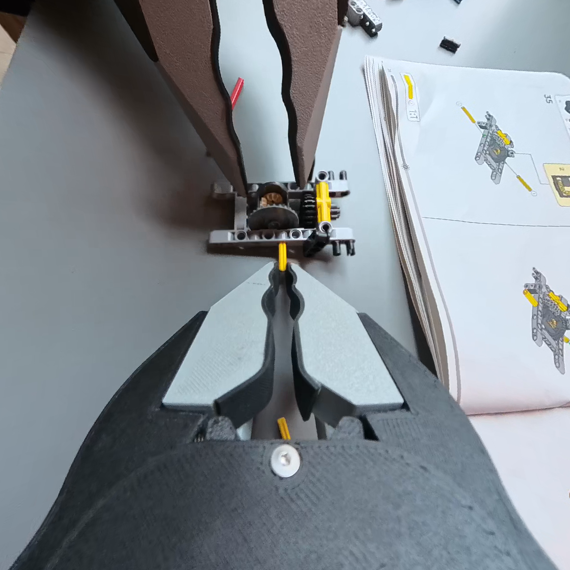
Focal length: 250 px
(1) Ranking the spot at pixel (247, 544) and the spot at pixel (218, 363) by distance from the camera, which comes out farther?
Solution: the spot at pixel (218, 363)
(2) Ranking the spot at pixel (202, 376) and the spot at pixel (130, 138) by distance from the camera, which comes out farther?
Solution: the spot at pixel (130, 138)
(3) Ranking the spot at pixel (319, 365) and the spot at pixel (569, 257) by distance from the camera, which comes out farther?
Solution: the spot at pixel (569, 257)
(4) From this vantage point, how far off is the spot at pixel (499, 347) in cm?
Solution: 14.4 cm
(5) how far the spot at pixel (202, 376) from the spot at pixel (247, 544)
In cm, please.
Solution: 3.9 cm
